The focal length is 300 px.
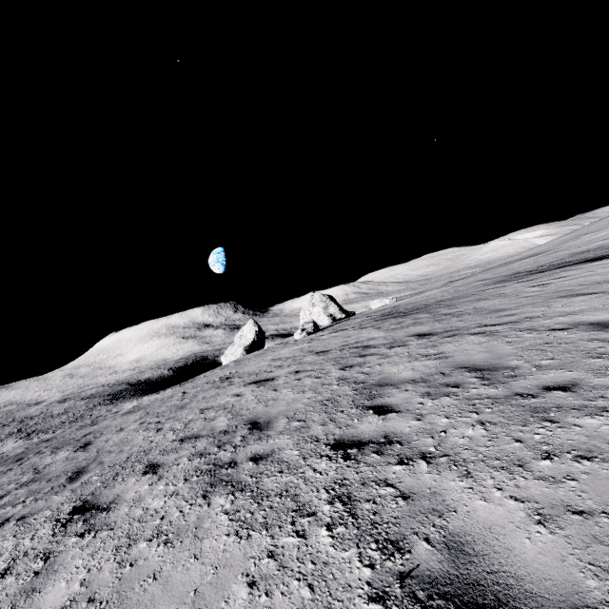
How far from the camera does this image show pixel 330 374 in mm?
7910

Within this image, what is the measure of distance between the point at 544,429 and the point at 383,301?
35570mm

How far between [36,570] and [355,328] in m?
15.0

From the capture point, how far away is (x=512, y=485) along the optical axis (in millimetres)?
2611

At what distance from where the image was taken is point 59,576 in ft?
10.6

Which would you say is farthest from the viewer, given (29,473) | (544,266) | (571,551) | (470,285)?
(470,285)

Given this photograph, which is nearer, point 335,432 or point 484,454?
point 484,454

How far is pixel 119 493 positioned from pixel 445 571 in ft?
15.7

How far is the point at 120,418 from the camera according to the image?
512 inches

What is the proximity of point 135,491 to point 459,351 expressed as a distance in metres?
6.41

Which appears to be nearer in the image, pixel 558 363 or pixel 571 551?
pixel 571 551

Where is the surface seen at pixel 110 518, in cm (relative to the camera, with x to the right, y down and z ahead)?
(-258, 285, 406)

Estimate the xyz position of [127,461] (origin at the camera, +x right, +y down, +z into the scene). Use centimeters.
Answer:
(-365, 322, 627)

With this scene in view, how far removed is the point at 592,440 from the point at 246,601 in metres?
3.32

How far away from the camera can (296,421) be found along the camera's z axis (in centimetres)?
541

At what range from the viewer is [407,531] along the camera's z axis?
97.5 inches

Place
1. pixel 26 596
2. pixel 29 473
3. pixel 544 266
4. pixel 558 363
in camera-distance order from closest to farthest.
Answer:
pixel 26 596 < pixel 558 363 < pixel 29 473 < pixel 544 266

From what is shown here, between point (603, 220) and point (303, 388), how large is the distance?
49309mm

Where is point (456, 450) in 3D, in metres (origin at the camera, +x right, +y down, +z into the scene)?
(1.63, 1.57, 3.28)

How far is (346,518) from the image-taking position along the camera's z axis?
9.20 feet

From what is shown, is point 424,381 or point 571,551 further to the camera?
point 424,381

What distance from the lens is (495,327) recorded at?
747 centimetres

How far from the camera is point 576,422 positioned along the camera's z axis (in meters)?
3.14
